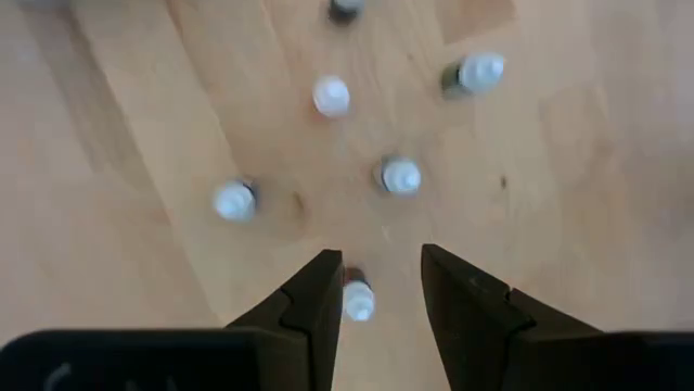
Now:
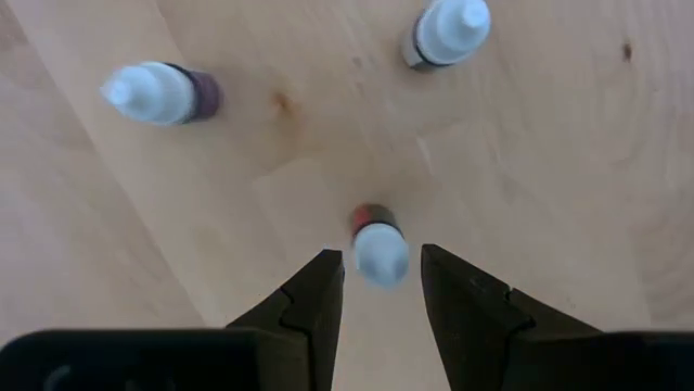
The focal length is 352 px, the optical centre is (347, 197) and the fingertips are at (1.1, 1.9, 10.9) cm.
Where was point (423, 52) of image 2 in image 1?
[385, 184]
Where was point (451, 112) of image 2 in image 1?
[403, 213]
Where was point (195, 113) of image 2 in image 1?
[253, 211]
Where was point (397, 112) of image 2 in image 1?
[370, 211]
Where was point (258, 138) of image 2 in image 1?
[281, 223]
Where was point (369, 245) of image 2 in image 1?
[351, 295]
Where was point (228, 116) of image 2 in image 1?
[262, 209]
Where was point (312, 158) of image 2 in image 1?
[315, 237]
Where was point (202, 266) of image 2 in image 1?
[230, 305]
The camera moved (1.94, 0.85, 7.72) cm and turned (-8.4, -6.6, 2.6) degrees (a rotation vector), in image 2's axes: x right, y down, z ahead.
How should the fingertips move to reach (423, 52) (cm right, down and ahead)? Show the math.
In image 1: (385, 184)
Lens distortion: small
Without the rotation = (385, 184) rotated by (8.4, 6.6, -2.6) degrees = (426, 128)
Shift in y = 128 - 52 = 76 px
Pixels from centre = 128 - 197 = -69 px
Depth = (focal length × move down - pixels from centre × move ahead) / shift = (352 × 0.85 - (-69) × 7.72) / 76 = (299.2 - (-532.68)) / 76 = 831.88 / 76 = 10.9 cm
Right of the camera = (x - centre x) × depth / focal length = (423 - 347) × 10.9 / 352 = 2.4 cm
Down from the camera = (y - centre y) × depth / focal length = (52 - 197) × 10.9 / 352 = -4.5 cm
Offset = (right, down, depth) - fingertips = (2.4, -4.5, 10.9) - (1.1, 1.9, 10.9) = (1.3, -6.4, 0.0) cm
Is that point where the fingertips would close? no
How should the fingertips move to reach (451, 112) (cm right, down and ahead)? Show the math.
In image 1: (403, 213)
Lens distortion: small
Without the rotation = (403, 213) rotated by (8.4, 6.6, -2.6) degrees = (445, 157)
Shift in y = 157 - 112 = 45 px
Pixels from centre = 157 - 197 = -40 px
Depth = (focal length × move down - pixels from centre × move ahead) / shift = (352 × 0.85 - (-40) × 7.72) / 45 = (299.2 - (-308.8)) / 45 = 608 / 45 = 13.5 cm
Right of the camera = (x - centre x) × depth / focal length = (451 - 347) × 13.5 / 352 = 4.0 cm
Down from the camera = (y - centre y) × depth / focal length = (112 - 197) × 13.5 / 352 = -3.3 cm
Offset = (right, down, depth) - fingertips = (4.0, -3.3, 13.5) - (1.1, 1.9, 10.9) = (2.9, -5.2, 2.6) cm
Is that point where the fingertips would close? no
